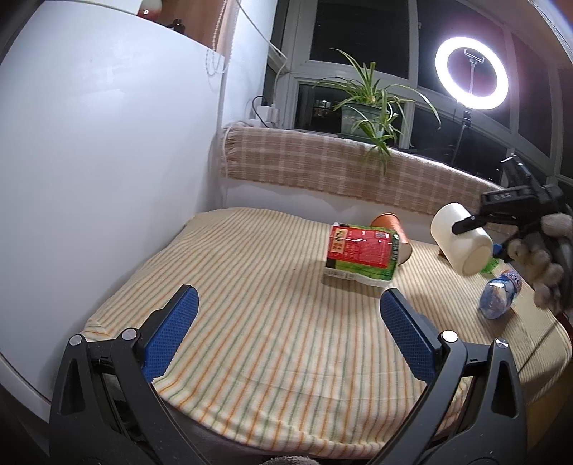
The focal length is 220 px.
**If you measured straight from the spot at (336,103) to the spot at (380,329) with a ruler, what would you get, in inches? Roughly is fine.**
About 50 inches, straight-line.

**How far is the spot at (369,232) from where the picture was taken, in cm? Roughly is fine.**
Close to 28 centimetres.

